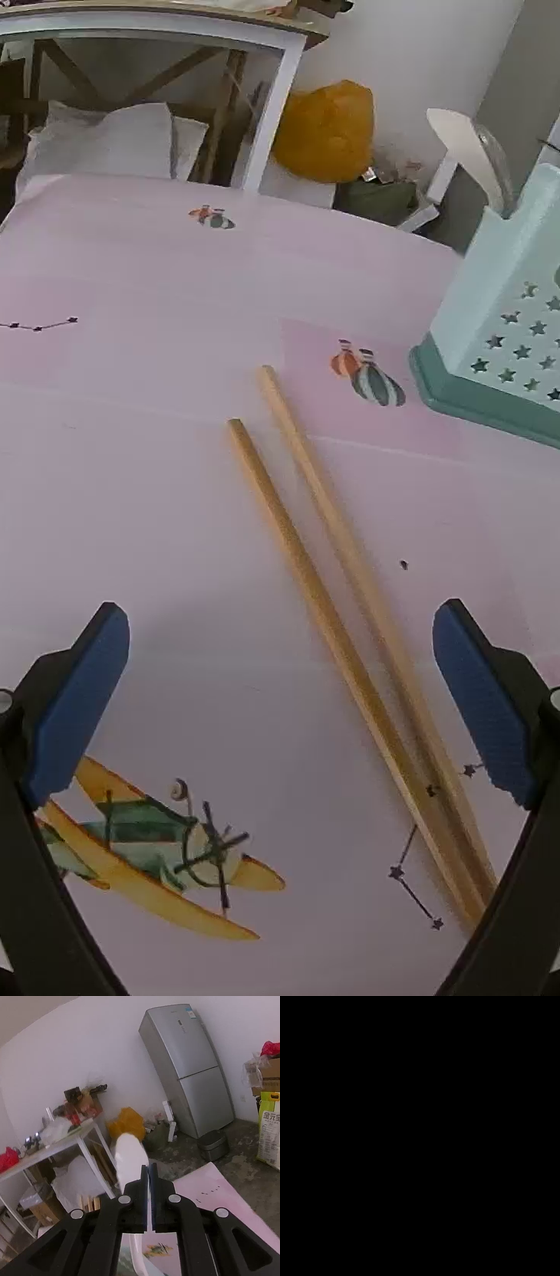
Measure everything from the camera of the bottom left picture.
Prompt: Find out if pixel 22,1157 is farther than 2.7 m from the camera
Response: no

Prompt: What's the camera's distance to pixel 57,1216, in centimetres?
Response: Close to 116.9 cm.

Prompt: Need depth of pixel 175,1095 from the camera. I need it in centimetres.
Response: 179.5 cm, roughly.

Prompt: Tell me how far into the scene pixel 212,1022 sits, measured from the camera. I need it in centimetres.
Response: About 128.7 cm.

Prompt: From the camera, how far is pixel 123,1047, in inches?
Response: It's about 75.0 in away.

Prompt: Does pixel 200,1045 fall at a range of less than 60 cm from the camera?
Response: no

